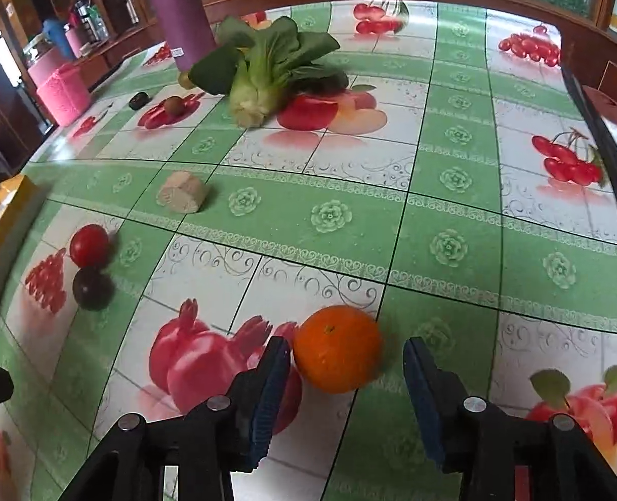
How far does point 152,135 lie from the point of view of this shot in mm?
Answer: ~271 millimeters
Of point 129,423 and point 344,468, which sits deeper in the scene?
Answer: Point 344,468
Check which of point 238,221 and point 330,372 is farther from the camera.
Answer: Point 238,221
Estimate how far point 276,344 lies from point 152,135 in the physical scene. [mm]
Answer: ~264 millimeters
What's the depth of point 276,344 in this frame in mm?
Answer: ~112 millimeters
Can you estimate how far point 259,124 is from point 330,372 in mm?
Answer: ~196 millimeters
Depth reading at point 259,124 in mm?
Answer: ~231 millimeters
